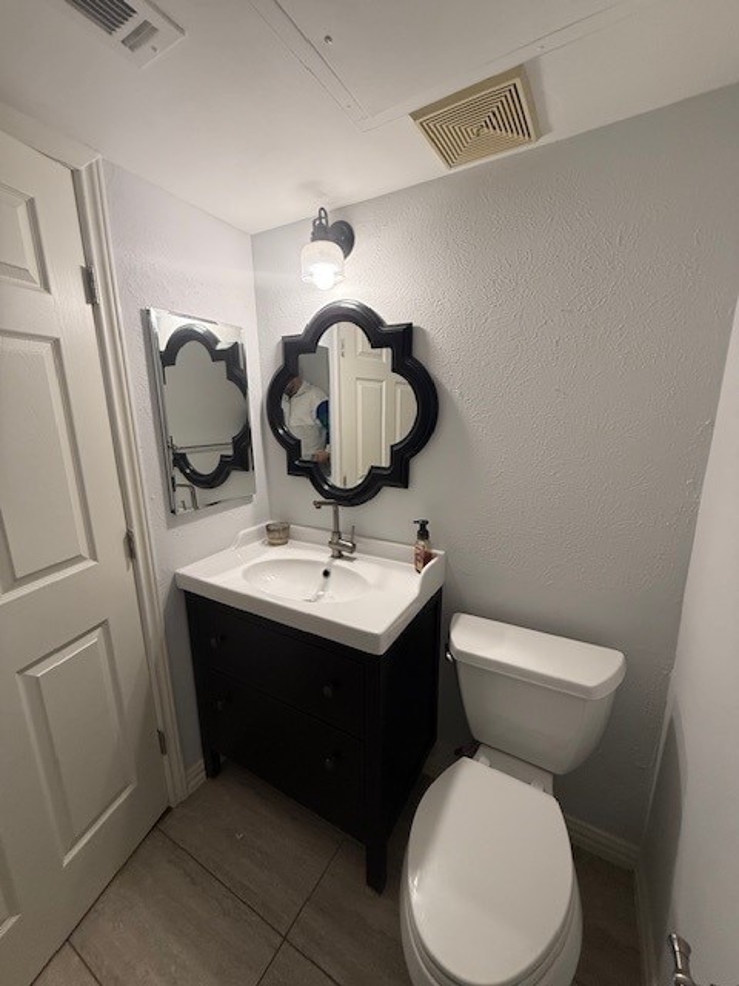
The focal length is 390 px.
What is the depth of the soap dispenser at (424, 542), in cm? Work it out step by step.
Edges: (420, 519), (420, 573)
Actual span: about 18.5 cm
Span in the image = 573 - 519 = 54 px
Depth = focal length * actual span / span in the image = 390 * 18.5 / 54 = 133.6 cm
